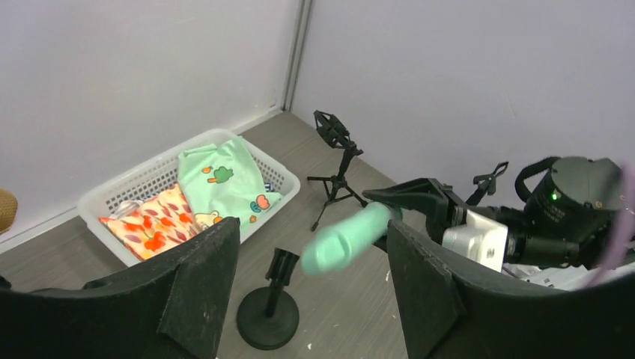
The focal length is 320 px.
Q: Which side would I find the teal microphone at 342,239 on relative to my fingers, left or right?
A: right
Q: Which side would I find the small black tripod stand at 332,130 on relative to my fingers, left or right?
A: right
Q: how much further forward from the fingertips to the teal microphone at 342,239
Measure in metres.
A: 0.039 m
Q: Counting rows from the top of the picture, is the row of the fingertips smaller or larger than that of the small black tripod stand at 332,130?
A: larger
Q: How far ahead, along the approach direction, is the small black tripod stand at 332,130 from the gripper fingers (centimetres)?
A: 35.7 cm
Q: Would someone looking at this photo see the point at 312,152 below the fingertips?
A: no
